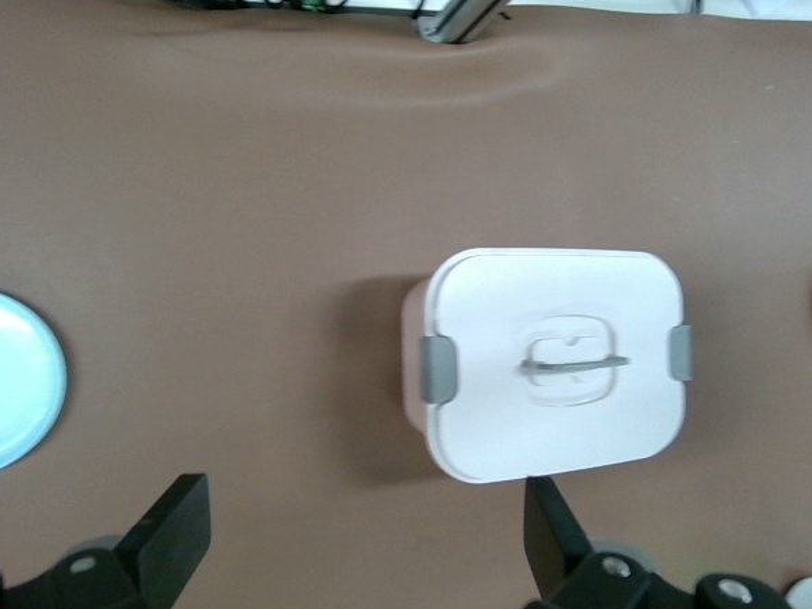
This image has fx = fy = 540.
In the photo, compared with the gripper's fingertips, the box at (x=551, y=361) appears higher.
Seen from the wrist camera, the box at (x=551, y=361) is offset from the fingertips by 169 millimeters right.
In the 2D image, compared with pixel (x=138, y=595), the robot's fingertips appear higher.
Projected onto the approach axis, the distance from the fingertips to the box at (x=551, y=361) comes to 399 millimeters.
